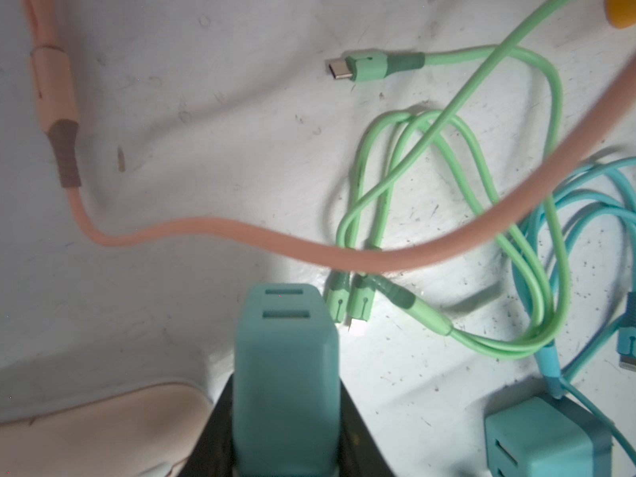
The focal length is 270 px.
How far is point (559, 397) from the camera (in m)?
0.138
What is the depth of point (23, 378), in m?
0.106
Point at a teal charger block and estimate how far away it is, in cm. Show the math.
Pixel: (285, 418)
Edges: (233, 380), (339, 380)
Span in pixels = 339 − 233 = 106 px
Actual span ≈ 2.5 cm
Distance from the camera = focal length × actual span / span in pixels = 270 × 2.5 / 106 = 6.4 cm
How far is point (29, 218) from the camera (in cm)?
9.8
